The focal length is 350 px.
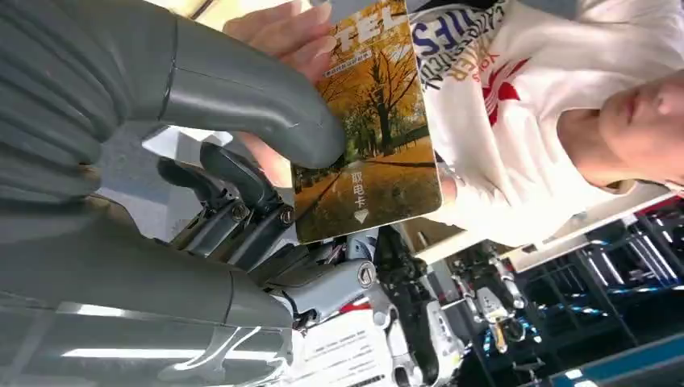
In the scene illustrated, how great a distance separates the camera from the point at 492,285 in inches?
149.02

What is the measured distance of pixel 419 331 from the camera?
1.741 meters

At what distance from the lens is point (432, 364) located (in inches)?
64.98

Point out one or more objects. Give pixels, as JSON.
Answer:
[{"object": "card", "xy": [366, 121]}]

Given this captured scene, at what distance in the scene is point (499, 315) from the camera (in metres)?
3.585

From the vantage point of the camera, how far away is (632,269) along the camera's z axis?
479.8cm

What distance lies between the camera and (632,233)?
478.2cm
